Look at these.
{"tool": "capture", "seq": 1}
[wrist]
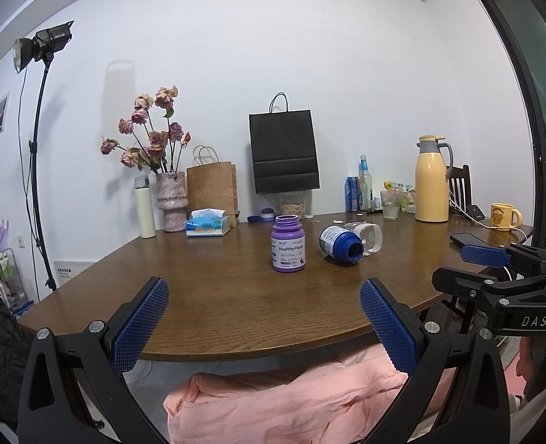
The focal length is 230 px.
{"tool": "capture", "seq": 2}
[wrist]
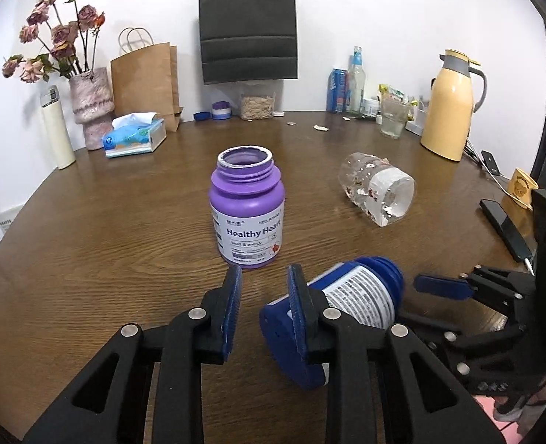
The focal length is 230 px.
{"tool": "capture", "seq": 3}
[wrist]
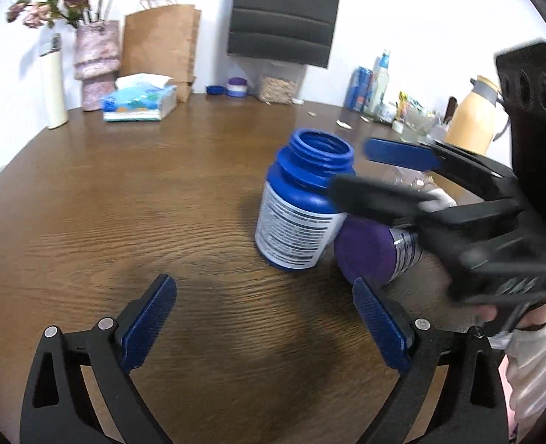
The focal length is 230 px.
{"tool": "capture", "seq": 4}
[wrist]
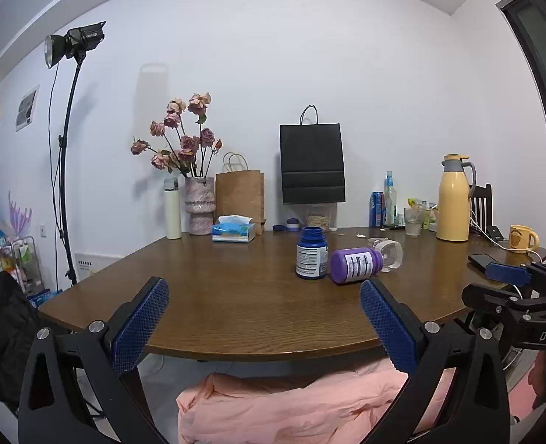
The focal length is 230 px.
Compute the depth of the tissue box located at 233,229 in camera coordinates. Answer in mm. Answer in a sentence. The picture puts the tissue box located at 233,229 at a depth of 766 mm.
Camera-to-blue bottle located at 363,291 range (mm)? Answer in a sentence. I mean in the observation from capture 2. The blue bottle located at 363,291 appears at a camera distance of 118 mm.
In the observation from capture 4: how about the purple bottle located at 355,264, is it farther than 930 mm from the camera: nope
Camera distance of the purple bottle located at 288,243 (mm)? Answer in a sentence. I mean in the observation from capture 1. The estimated depth of the purple bottle located at 288,243 from the camera is 402 mm.
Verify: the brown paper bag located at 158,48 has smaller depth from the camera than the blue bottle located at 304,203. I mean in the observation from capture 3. nope
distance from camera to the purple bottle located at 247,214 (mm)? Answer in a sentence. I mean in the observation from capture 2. The purple bottle located at 247,214 is at a depth of 168 mm.
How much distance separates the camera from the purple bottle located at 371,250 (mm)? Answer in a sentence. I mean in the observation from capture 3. The scene depth at the purple bottle located at 371,250 is 149 mm.
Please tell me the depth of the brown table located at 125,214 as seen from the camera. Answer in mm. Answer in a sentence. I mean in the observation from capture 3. In camera coordinates, the brown table located at 125,214 has a depth of 189 mm.
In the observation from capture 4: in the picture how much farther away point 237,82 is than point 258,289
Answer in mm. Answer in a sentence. From the camera, point 237,82 is more distant than point 258,289 by 513 mm.
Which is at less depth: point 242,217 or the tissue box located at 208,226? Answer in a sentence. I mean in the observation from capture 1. In the comparison between point 242,217 and the tissue box located at 208,226, the closer to the camera is the tissue box located at 208,226.
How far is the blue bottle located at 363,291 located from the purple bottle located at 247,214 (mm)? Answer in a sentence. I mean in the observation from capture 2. Going straight from the blue bottle located at 363,291 to the purple bottle located at 247,214 covers 98 mm.
